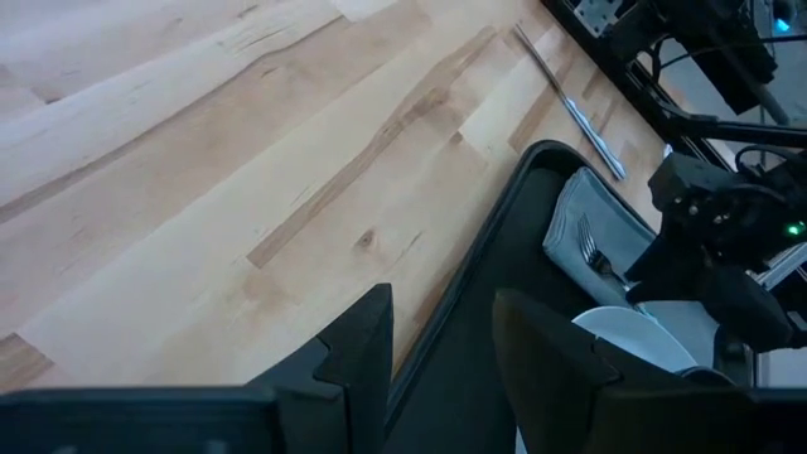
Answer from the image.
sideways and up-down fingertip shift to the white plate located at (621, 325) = right: 177 mm, down: 144 mm
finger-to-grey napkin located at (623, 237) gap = 383 mm
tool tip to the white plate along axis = 210 mm
